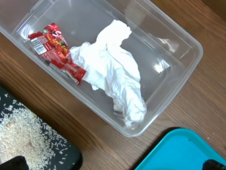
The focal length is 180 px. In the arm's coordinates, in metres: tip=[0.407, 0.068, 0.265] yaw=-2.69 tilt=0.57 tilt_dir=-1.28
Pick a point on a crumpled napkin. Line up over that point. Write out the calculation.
Crumpled napkin: at (115, 71)
Going straight down, the gripper lands at: (101, 133)
Offset right in the picture ≈ 0.021 m
Offset up in the picture ≈ 0.111 m
Picture right, in the arm's axes = (cos(yaw), sin(yaw)) = (cos(-2.69), sin(-2.69)) = (-0.900, -0.436)
Picture up, in the arm's axes = (-sin(yaw), cos(yaw)) = (0.436, -0.900)
Move = offset right × picture right + offset up × picture up = 0.021 × (-0.900, -0.436) + 0.111 × (0.436, -0.900) = (0.029, -0.109) m
Target = tip + move = (0.407, 0.068) + (0.029, -0.109) = (0.436, -0.041) m
Length of the move = √(0.029² + (-0.109)²) = 0.113 m
Lined up already (within 0.02 m)? 0.113 ≥ 0.02, so no
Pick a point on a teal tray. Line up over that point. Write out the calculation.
Teal tray: at (177, 152)
Going straight down, the gripper lands at: (101, 133)
Offset right in the picture ≈ 0.156 m
Offset up in the picture ≈ -0.038 m
Picture right, in the arm's axes = (cos(yaw), sin(yaw)) = (cos(-2.69), sin(-2.69)) = (-0.900, -0.436)
Picture up, in the arm's axes = (-sin(yaw), cos(yaw)) = (0.436, -0.900)
Move = offset right × picture right + offset up × picture up = 0.156 × (-0.900, -0.436) + (-0.038) × (0.436, -0.900) = (-0.157, -0.034) m
Target = tip + move = (0.407, 0.068) + (-0.157, -0.034) = (0.250, 0.034) m
Length of the move = √((-0.157)² + (-0.034)²) = 0.161 m
Lined up already (within 0.02 m)? 0.161 ≥ 0.02, so no
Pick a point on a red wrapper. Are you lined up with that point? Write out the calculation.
Red wrapper: at (57, 51)
Going straight down, the gripper lands at: (101, 133)
Offset right in the picture ≈ -0.088 m
Offset up in the picture ≈ 0.157 m
Picture right, in the arm's axes = (cos(yaw), sin(yaw)) = (cos(-2.69), sin(-2.69)) = (-0.900, -0.436)
Picture up, in the arm's axes = (-sin(yaw), cos(yaw)) = (0.436, -0.900)
Move = offset right × picture right + offset up × picture up = -0.088 × (-0.900, -0.436) + 0.157 × (0.436, -0.900) = (0.148, -0.103) m
Target = tip + move = (0.407, 0.068) + (0.148, -0.103) = (0.555, -0.035) m
Length of the move = √(0.148² + (-0.103)²) = 0.180 m
Lined up (within 0.02 m)? 0.180 ≥ 0.02, so no
